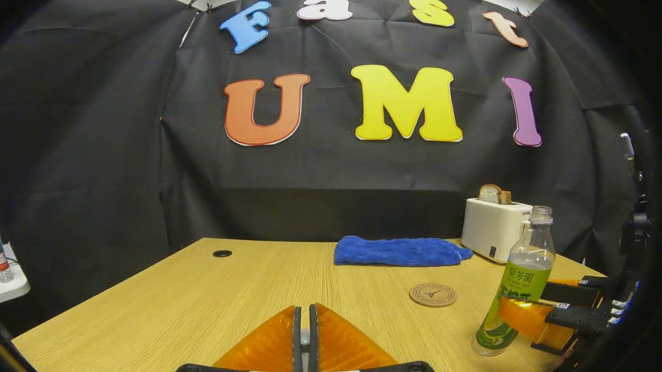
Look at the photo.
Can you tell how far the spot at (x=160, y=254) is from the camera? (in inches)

about 28.2 inches

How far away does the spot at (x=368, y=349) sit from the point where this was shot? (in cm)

about 8.4 centimeters

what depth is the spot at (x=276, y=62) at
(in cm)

about 78.0 centimeters

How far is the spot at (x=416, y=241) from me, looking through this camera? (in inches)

about 24.6 inches

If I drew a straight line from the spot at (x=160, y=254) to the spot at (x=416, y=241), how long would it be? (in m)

about 0.904 meters

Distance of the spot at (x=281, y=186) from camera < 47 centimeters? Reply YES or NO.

NO

